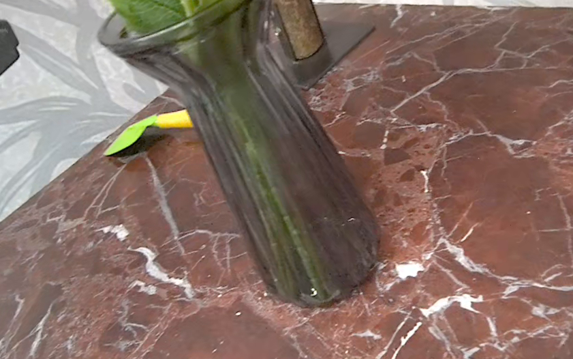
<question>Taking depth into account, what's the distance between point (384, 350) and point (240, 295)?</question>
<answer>14 cm</answer>
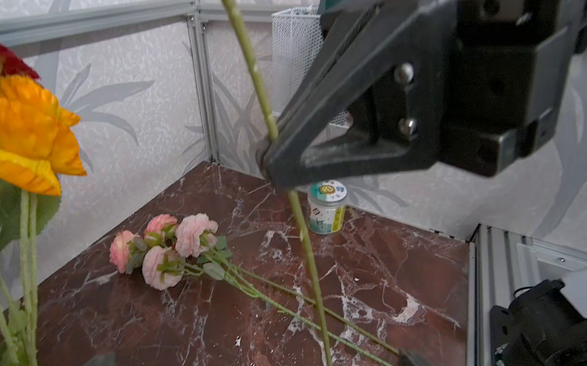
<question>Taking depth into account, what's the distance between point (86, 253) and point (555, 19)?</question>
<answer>71 cm</answer>
